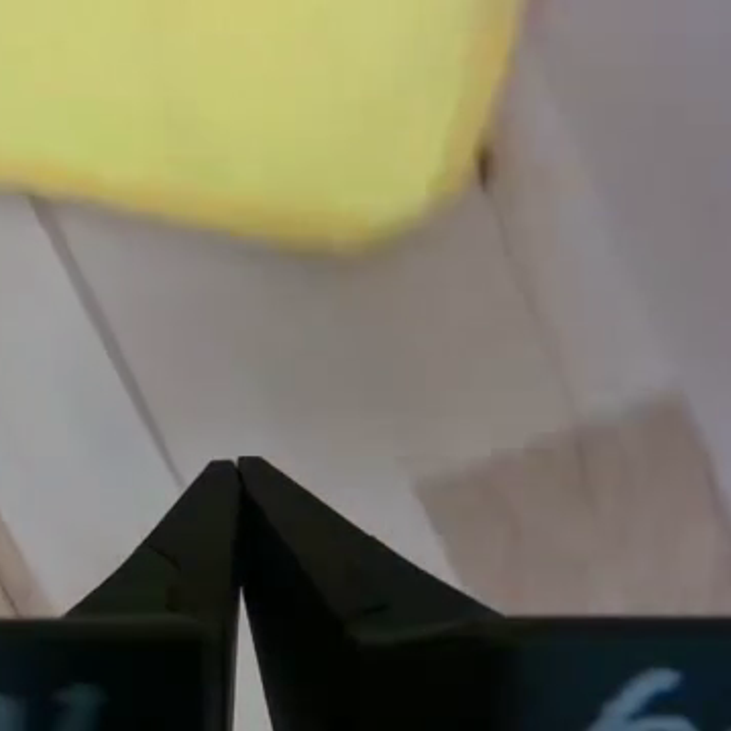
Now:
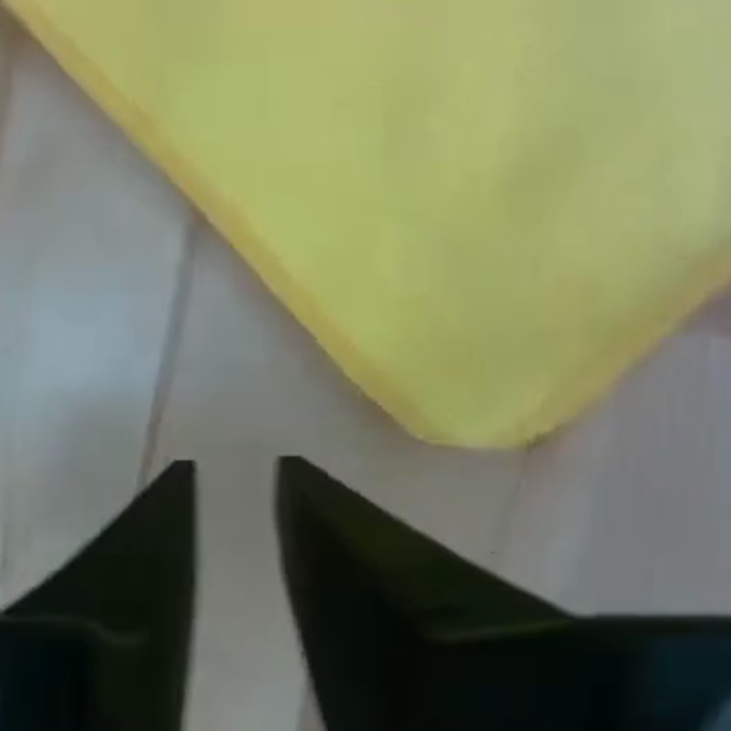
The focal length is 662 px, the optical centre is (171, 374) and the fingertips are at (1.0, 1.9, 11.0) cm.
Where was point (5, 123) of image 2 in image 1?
out of view
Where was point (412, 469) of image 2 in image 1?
[384, 295]
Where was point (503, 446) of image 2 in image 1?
[451, 191]
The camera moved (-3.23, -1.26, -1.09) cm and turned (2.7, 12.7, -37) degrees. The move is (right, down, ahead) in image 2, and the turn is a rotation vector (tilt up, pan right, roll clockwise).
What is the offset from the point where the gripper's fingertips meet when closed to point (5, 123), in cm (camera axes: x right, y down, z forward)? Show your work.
Same point in image 1: out of view, so can't triangulate
Depth ≈ 14.0 cm
Right of the camera = (x − centre x) × depth ÷ focal length = (5 − 171) × 14.0 ÷ 662 = -3.5 cm
Down from the camera = (y − centre y) × depth ÷ focal length = (123 − 374) × 14.0 ÷ 662 = -5.3 cm
From the fingertips = (right, down, depth) − fingertips = (-3.5, -5.3, 14.0) − (1.0, 1.9, 11.0) = (-4.5, -7.2, 3.0) cm
If I closed now, would that point be between the fingertips? no
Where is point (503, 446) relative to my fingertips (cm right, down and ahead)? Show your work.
Same point in image 1: (451, 191)
Lens distortion: small
Corrected for the turn = (451, 191) rotated by (-2.7, -12.7, 37) degrees = (337, 379)
Parallax in x = 337 − 503 = -166 px
Pixels from centre = 337 − 171 = 166 px
Depth = (focal length × move right − pixels from centre × move ahead) ÷ parallax = (662 × (-3.23) − 166 × (-1.09)) ÷ (-166) = (-2138.26 − (-180.94)) ÷ (-166) = -1957.32 ÷ (-166) = 11.8 cm
Right of the camera = (x − centre x) × depth ÷ focal length = (503 − 171) × 11.8 ÷ 662 = 5.9 cm
Down from the camera = (y − centre y) × depth ÷ focal length = (446 − 374) × 11.8 ÷ 662 = 1.3 cm
From the fingertips = (right, down, depth) − fingertips = (5.9, 1.3, 11.8) − (1.0, 1.9, 11.0) = (4.9, -0.6, 0.8) cm
If I closed now, would that point be between the fingertips? maybe
